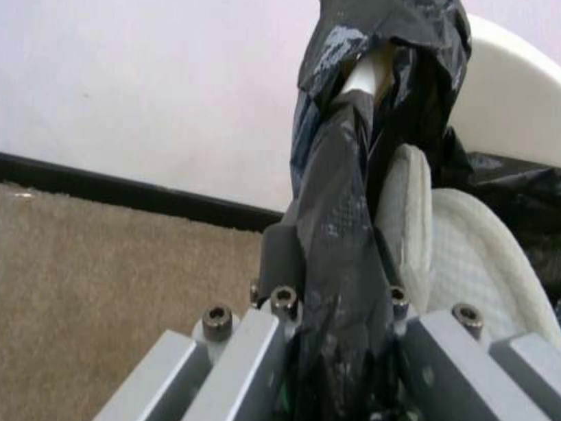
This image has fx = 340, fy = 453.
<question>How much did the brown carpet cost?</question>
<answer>Can't tell from the photo</answer>
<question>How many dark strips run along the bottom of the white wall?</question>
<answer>There is one dark strip along the bottom of the wall.</answer>
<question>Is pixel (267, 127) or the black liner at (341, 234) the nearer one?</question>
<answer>the black liner at (341, 234)</answer>
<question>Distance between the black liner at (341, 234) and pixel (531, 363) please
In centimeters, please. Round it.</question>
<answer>5 cm</answer>
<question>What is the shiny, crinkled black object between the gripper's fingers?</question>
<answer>A black plastic bag</answer>
